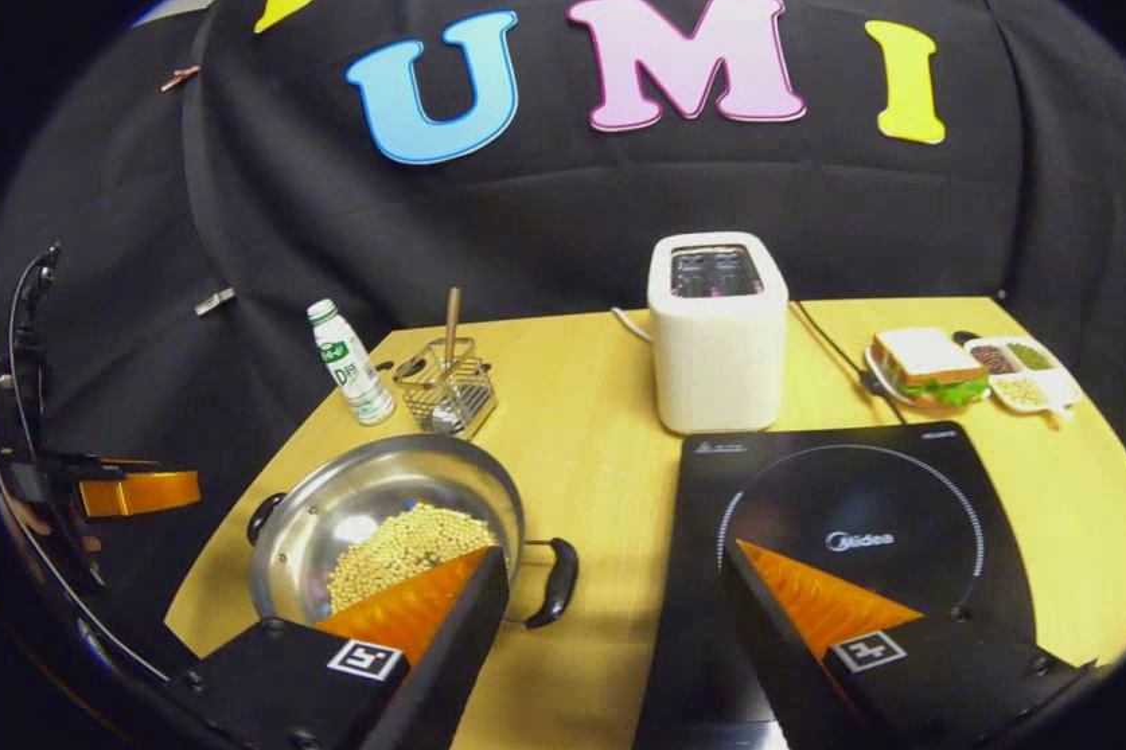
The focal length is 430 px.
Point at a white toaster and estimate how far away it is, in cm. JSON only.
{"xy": [717, 288], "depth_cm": 38.5}
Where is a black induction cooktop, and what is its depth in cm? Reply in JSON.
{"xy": [867, 499], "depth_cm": 26.7}
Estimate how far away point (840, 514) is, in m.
0.265
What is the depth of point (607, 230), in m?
0.720
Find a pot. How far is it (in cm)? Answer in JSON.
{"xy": [406, 469], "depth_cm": 39.6}
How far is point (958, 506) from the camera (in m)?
0.232
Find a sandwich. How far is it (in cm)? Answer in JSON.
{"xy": [938, 375], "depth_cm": 36.3}
